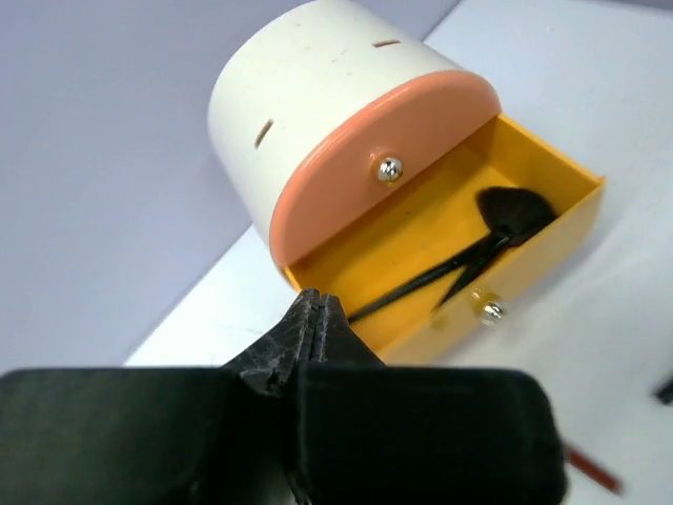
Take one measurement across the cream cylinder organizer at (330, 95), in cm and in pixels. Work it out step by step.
Real size: about 18.8 cm
Edge pixels: (232, 180), (420, 42)
Apparent size = sqrt((420 - 232)^2 + (180 - 42)^2) = 233 px
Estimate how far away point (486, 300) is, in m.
0.298
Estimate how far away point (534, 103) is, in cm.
52.7
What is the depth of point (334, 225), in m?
0.324
